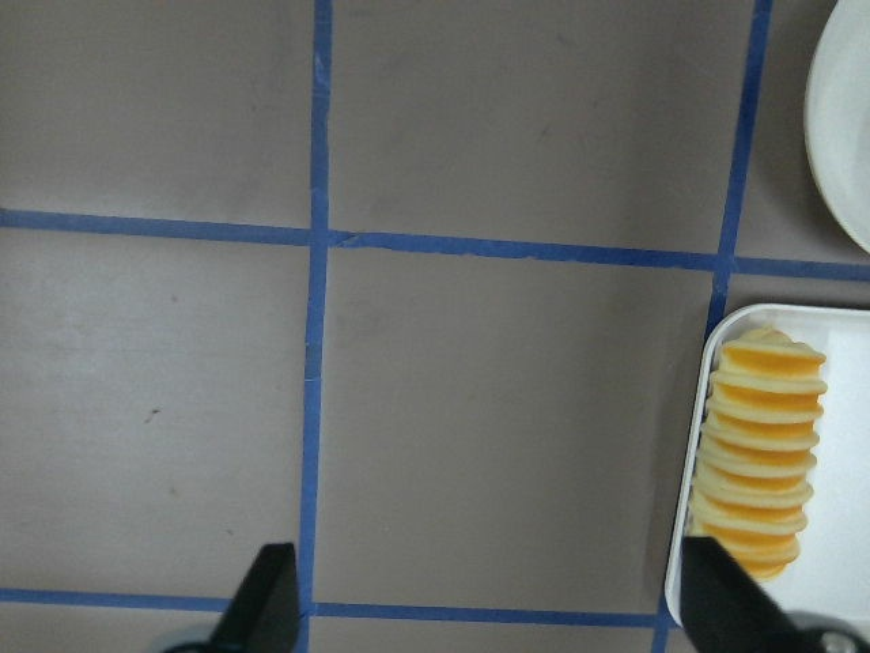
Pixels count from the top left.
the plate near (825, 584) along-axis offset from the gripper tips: 25 cm
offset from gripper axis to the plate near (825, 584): Right by 25 cm; down by 14 cm
